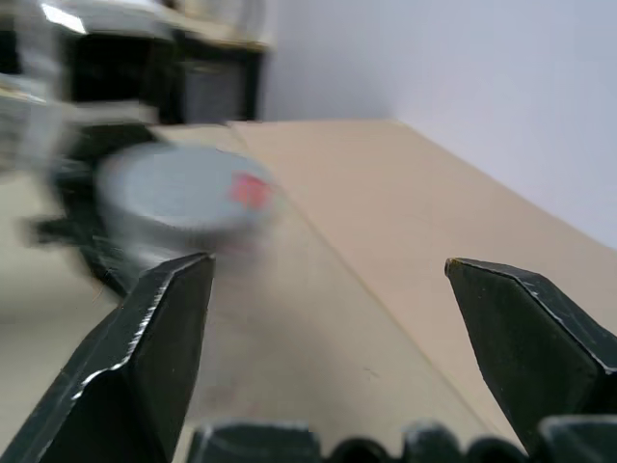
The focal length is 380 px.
<question>How far off is point (91, 131) from point (71, 158) in cm? Just the number.</question>
<answer>1.4</answer>
<question>How far from the camera would you say point (77, 155) is in cm? Just the number.</question>
<answer>15.7</answer>
<question>Which is closer: point (142, 227), point (21, 111)?</question>
<answer>point (142, 227)</answer>
<question>How far into the scene is point (91, 131), counting from the camera in cm? Just the number.</question>
<answer>16.2</answer>
<question>depth check: point (567, 333) vs point (71, 158), which is farther</question>
<answer>point (71, 158)</answer>
<question>What's the distance to point (389, 297) from the camera position in cm? Just the number.</question>
<answer>36.1</answer>
